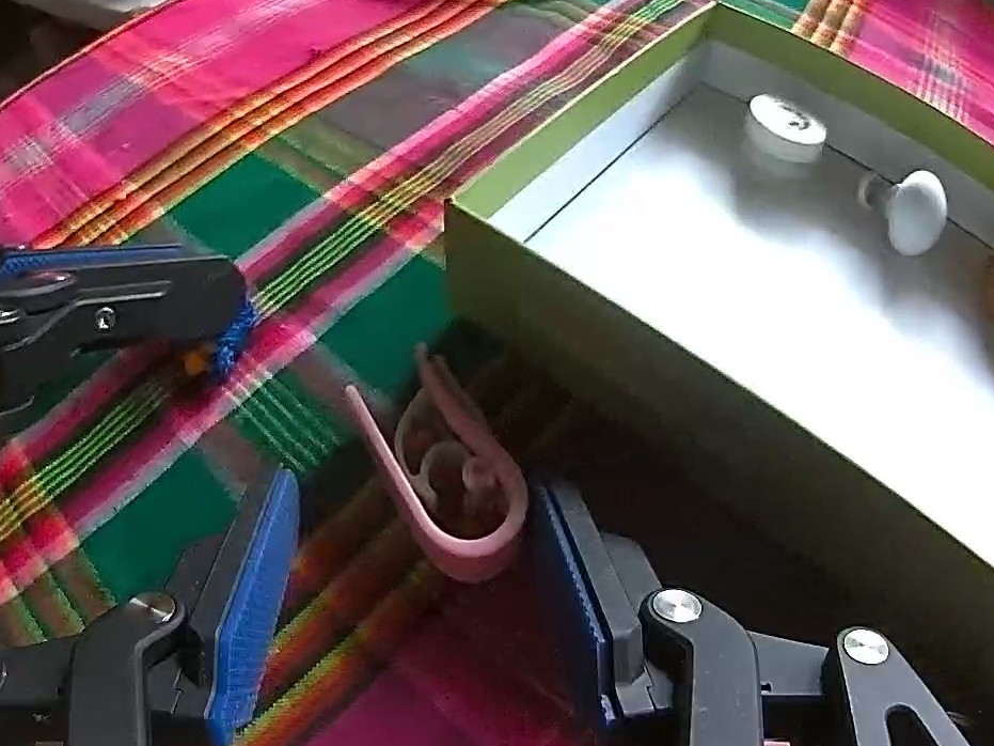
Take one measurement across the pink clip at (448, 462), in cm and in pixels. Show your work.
Real size ≈ 2.2 cm
Endpoints: (394, 498), (491, 435)
Apparent size = √((491 - 394)² + (498 - 435)²) = 116 px
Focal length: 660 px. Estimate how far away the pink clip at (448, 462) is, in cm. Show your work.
Depth = focal length · real size / apparent size = 660 · 2.2 / 116 = 12.5 cm
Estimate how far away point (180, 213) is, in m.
0.196
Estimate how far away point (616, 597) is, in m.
0.079
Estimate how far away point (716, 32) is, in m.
0.196
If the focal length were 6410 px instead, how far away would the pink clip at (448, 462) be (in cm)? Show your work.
Depth = focal length · real size / apparent size = 6410 · 2.2 / 116 = 121.6 cm
